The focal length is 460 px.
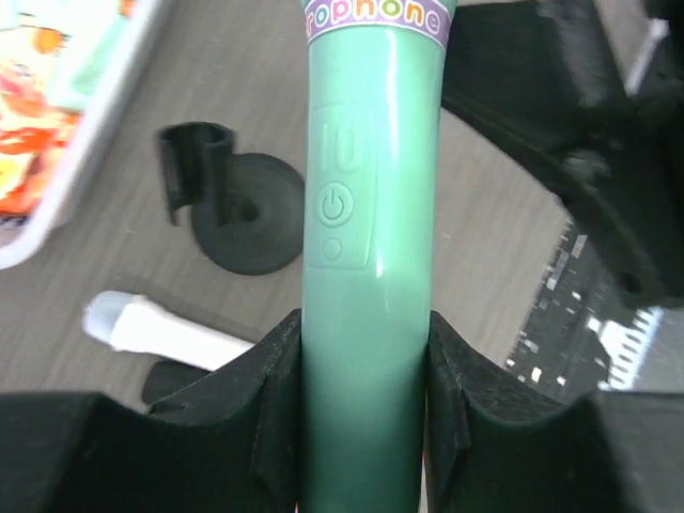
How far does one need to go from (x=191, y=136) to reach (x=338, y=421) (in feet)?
0.58

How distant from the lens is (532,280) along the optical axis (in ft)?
1.47

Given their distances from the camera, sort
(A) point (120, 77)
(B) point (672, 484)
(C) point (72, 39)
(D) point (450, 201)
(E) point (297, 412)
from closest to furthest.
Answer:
(B) point (672, 484), (E) point (297, 412), (A) point (120, 77), (C) point (72, 39), (D) point (450, 201)

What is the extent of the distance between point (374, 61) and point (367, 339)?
2.43 inches

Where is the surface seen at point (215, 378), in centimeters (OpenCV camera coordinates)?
(-2.3, 2.3, 8.7)

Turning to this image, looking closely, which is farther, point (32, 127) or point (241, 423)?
point (32, 127)

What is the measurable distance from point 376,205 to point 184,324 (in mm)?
338

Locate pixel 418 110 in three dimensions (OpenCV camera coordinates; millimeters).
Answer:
(18, -34, 105)

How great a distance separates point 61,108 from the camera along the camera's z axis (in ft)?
1.21

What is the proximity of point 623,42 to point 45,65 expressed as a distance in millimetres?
533

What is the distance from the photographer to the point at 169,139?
228mm

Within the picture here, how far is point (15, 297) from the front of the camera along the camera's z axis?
16.57 inches

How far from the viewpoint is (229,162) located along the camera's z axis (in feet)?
0.78

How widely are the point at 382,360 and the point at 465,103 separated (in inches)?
3.11

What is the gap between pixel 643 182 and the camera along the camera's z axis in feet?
0.41

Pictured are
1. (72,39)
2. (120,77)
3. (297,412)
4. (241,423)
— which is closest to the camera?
(241,423)

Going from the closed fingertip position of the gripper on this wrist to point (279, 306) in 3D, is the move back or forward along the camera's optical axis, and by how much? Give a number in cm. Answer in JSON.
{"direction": "forward", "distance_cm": 28.5}

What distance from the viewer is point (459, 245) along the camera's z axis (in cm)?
44.6

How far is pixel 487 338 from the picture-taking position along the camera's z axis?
44.5cm

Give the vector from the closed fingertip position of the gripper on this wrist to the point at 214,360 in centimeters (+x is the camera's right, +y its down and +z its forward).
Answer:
(-11.5, 7.0, 25.0)

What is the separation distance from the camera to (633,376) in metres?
0.45

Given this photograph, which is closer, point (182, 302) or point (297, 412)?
point (297, 412)

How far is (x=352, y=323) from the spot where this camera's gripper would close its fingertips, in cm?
4.5

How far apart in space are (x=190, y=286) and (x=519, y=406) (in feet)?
1.31

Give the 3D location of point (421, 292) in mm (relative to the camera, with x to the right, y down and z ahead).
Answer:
(19, 8, 109)

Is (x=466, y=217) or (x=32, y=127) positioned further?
(x=466, y=217)

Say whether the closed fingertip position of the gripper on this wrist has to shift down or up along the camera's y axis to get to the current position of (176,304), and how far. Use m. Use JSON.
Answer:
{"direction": "down", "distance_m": 0.025}
